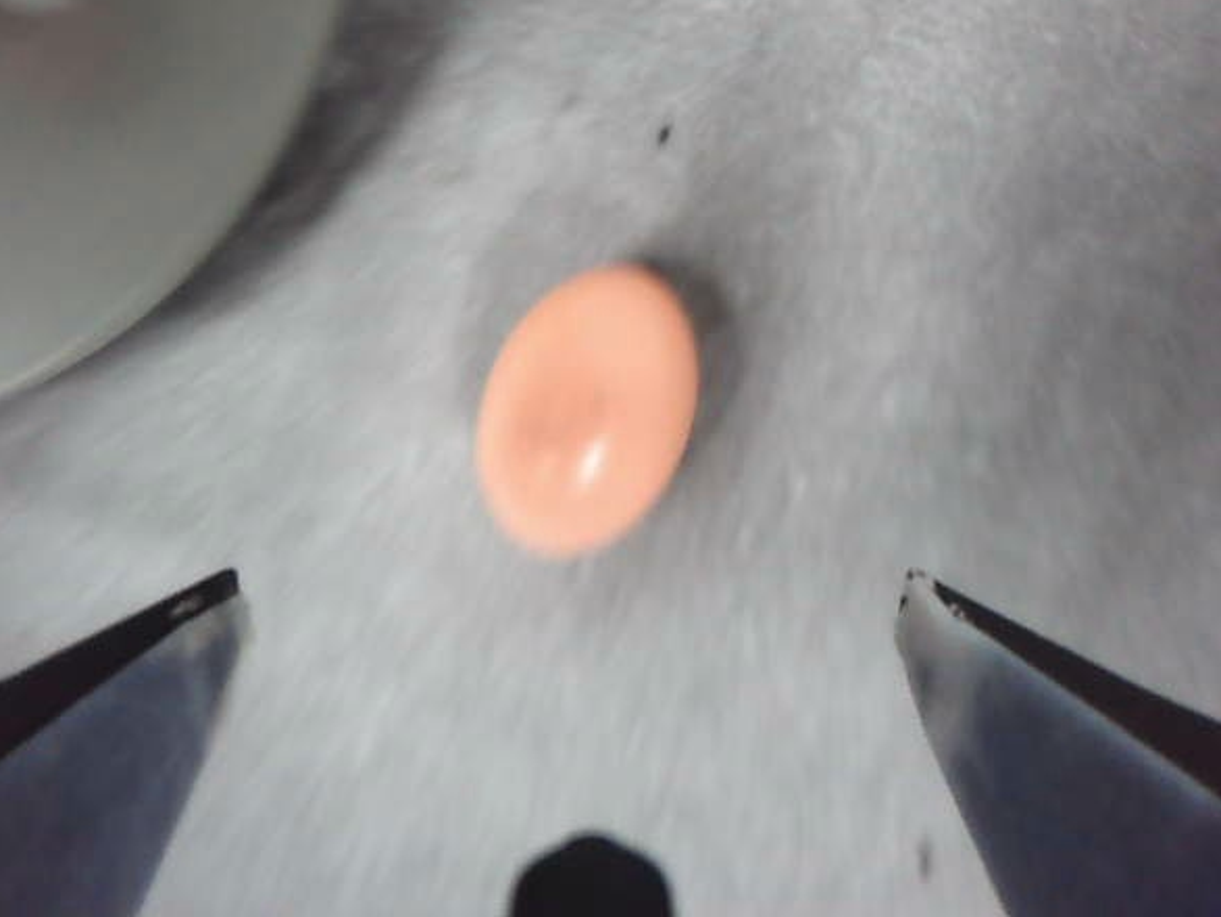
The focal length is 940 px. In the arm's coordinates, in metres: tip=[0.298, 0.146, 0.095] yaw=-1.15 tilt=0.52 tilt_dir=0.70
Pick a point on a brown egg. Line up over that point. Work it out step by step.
Brown egg: at (586, 417)
Where the gripper would land: (628, 571)
Error right in the picture ≈ -0.005 m
Error up in the picture ≈ 0.031 m
Picture right, in the arm's axes = (cos(yaw), sin(yaw)) = (cos(-1.15), sin(-1.15)) = (0.408, -0.913)
Picture up, in the arm's axes = (-sin(yaw), cos(yaw)) = (0.913, 0.408)
Move = error right × picture right + error up × picture up = -0.005 × (0.408, -0.913) + 0.031 × (0.913, 0.408) = (0.026, 0.017) m
Target = tip + move = (0.298, 0.146) + (0.026, 0.017) = (0.324, 0.163) m
Length of the move = √(0.026² + 0.017²) = 0.031 m
Lined up before moving (within 0.02 m)? 0.031 ≥ 0.02, so no
